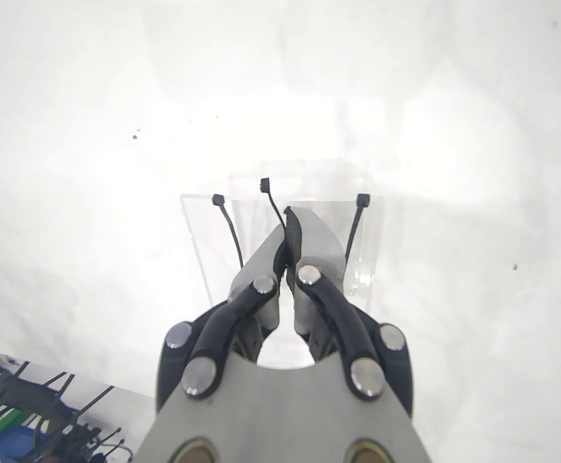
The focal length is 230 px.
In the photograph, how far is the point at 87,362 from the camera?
34.1 cm

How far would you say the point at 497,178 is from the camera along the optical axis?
10.2 centimetres

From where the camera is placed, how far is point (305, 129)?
0.11 meters

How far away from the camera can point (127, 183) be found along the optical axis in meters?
0.16

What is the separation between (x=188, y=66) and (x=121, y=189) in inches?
4.09

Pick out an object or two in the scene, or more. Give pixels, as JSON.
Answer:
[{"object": "clear stand", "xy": [366, 254]}, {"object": "clear holder", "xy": [197, 239]}]

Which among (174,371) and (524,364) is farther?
(524,364)

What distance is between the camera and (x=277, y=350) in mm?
211

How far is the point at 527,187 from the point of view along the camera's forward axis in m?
0.10

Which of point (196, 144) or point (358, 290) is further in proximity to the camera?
point (358, 290)

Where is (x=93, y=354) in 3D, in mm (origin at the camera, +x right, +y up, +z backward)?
(-262, -172, -321)

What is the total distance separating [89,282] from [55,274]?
0.147ft

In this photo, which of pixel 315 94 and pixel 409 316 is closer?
pixel 315 94

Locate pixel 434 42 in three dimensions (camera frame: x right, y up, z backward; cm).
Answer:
(6.4, 7.9, -8.5)

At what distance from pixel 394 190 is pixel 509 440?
27.0 centimetres

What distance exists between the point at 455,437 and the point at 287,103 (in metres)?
0.33

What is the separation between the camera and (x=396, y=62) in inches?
3.57

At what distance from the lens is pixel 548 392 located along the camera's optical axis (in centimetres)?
15.4
